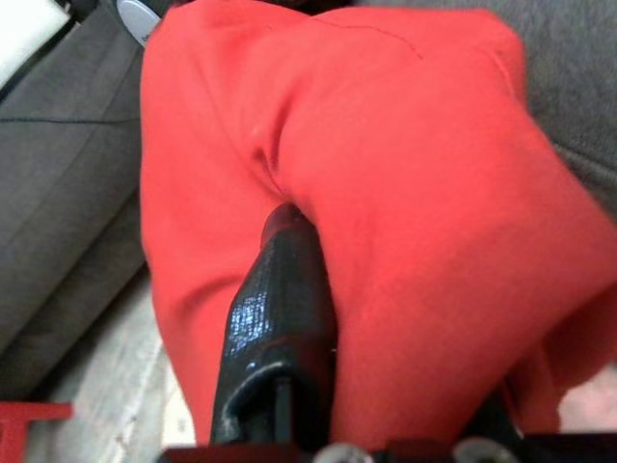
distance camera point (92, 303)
It's about 848 mm away.
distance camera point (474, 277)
It's about 64 mm away.
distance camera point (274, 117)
It's about 83 mm away.
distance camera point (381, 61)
It's about 74 mm away.
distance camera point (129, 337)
It's about 882 mm away.
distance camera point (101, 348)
It's about 931 mm away.
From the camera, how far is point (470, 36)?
Depth: 75 mm.
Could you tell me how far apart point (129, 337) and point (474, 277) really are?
959 mm
